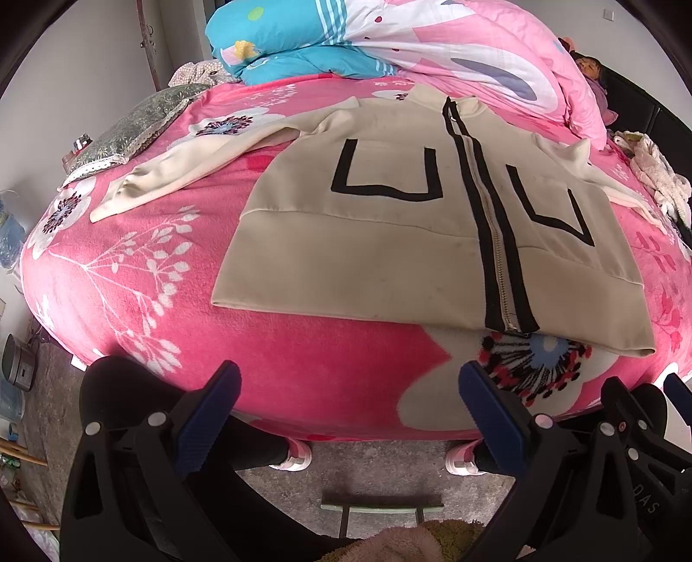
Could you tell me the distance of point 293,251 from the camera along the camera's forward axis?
0.680 feet

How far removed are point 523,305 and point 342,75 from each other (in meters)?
0.78

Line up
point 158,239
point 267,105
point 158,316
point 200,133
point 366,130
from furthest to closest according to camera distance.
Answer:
point 267,105 > point 200,133 > point 366,130 > point 158,239 > point 158,316

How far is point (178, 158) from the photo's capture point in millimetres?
306

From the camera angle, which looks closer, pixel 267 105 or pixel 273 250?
pixel 273 250

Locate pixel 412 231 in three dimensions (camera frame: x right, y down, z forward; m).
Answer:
(0.057, -0.050, 0.218)

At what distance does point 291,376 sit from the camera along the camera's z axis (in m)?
0.20

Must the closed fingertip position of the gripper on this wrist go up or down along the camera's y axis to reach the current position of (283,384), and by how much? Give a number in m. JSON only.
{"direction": "down", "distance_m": 0.040}

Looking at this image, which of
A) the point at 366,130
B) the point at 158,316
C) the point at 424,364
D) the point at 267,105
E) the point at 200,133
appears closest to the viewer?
the point at 424,364

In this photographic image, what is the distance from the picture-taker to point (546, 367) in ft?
0.56

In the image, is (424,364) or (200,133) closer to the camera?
(424,364)

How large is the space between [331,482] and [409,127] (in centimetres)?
74.5

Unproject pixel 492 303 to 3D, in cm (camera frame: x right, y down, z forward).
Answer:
(11.1, 0.9, 18.1)

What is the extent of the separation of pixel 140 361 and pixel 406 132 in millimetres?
444

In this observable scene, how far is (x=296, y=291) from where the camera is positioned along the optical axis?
19.1cm

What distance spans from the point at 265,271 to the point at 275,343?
5.5 cm

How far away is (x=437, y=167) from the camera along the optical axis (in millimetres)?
288

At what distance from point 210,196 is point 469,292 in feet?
0.97

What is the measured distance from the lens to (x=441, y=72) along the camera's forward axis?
1.708ft

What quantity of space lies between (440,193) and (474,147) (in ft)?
0.51

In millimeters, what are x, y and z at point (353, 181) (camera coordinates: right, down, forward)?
(8, -118, 271)

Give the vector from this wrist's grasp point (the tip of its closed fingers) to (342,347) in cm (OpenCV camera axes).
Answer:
(-0.2, 0.5, 5.7)

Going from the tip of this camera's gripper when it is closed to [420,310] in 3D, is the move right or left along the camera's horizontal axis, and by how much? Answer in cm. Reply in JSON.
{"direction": "right", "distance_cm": 5.2}

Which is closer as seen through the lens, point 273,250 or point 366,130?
point 273,250

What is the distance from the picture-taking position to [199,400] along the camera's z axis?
75mm

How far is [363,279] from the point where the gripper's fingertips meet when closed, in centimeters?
7.9

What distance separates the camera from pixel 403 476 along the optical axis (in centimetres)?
52.5
